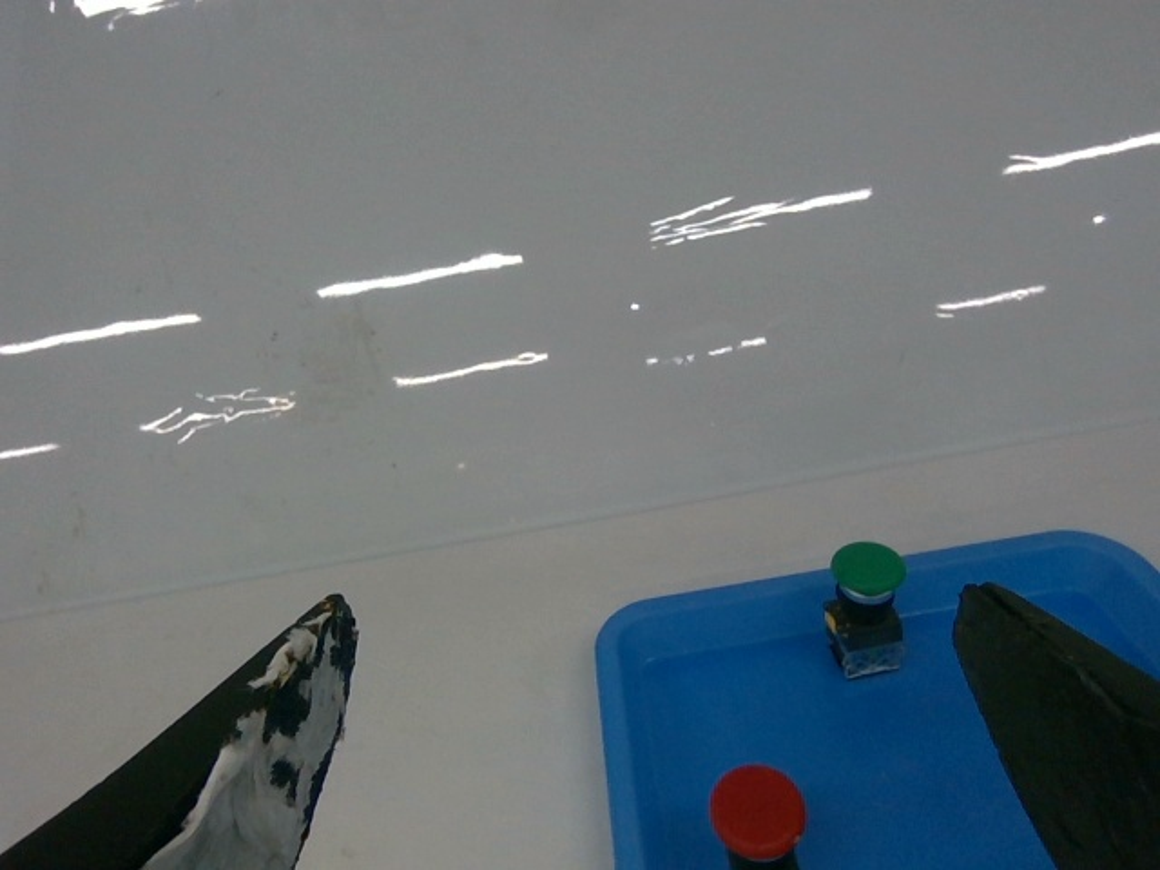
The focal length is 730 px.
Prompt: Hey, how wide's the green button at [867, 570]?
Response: Approximately 3.8 cm.

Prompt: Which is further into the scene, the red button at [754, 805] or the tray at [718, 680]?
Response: The tray.

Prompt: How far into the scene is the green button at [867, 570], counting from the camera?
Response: Approximately 38.8 cm.

